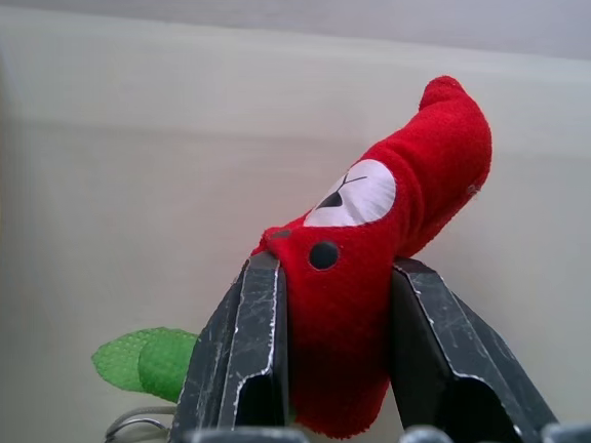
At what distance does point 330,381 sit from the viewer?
0.079 metres

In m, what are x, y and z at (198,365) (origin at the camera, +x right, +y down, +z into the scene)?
(-0.015, 0.022, 0.063)

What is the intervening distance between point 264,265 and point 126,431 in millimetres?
52

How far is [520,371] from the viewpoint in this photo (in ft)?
0.202

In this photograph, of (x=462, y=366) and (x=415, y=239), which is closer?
(x=462, y=366)

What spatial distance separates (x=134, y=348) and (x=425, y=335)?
6.6cm

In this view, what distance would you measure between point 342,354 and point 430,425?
0.064 feet

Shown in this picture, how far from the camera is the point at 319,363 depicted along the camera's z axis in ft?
0.254

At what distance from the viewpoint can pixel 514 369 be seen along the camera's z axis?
62mm

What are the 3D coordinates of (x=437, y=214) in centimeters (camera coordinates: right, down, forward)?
(3.2, -0.1, 9.1)

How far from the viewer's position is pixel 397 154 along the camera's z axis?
0.088 metres

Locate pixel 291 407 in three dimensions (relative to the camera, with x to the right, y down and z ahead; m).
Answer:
(-0.001, 0.037, 0.081)

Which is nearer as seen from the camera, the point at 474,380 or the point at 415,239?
the point at 474,380

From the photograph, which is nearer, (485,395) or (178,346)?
(485,395)

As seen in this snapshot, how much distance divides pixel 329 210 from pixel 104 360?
61 millimetres

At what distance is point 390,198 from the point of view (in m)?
0.083

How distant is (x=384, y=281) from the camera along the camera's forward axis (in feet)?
0.256

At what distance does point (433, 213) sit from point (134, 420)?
0.082 meters

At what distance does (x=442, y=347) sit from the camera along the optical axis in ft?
0.204

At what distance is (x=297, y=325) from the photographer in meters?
0.075

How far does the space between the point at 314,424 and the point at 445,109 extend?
7.8cm
